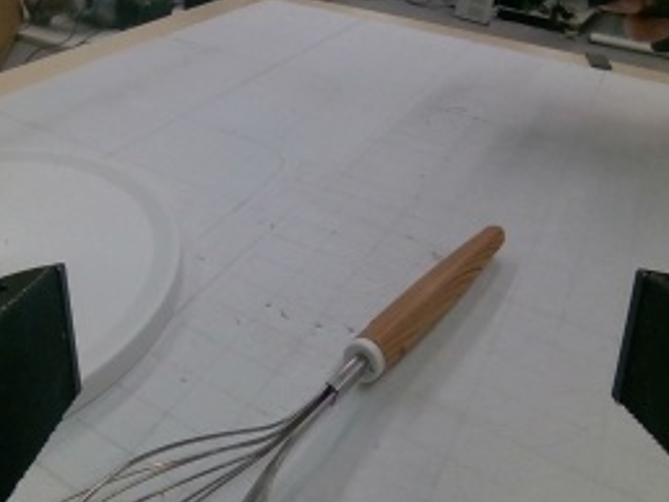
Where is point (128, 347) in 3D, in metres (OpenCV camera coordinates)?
(-0.080, 0.037, 0.213)

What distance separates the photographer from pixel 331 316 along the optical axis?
25.4cm

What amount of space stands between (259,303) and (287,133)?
0.580 ft

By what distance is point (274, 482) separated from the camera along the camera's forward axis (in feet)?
0.613

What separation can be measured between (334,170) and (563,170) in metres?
0.158

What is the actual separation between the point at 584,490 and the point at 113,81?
420 mm

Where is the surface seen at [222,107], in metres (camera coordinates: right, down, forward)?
(-0.085, -0.108, 0.421)

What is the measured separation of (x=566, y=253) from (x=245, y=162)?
195 mm

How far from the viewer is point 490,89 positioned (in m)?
0.505

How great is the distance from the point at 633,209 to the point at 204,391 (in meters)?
0.288

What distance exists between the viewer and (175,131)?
38.2 centimetres

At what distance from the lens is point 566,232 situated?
33.2 centimetres

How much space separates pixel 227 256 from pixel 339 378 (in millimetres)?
101

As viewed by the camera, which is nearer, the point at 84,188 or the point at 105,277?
the point at 105,277

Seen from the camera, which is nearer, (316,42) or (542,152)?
(542,152)

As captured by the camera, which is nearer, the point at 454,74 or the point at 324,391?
the point at 324,391

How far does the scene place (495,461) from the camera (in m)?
0.204

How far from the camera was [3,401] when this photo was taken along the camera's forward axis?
0.230 feet

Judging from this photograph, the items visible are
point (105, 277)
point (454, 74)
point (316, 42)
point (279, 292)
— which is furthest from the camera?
point (316, 42)

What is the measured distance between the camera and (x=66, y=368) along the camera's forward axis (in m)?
0.088

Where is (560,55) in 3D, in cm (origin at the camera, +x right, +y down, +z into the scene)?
(23.3, -20.2, 60.6)

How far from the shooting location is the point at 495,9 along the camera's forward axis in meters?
2.973

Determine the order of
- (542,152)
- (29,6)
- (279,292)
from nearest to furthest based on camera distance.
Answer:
1. (279,292)
2. (542,152)
3. (29,6)
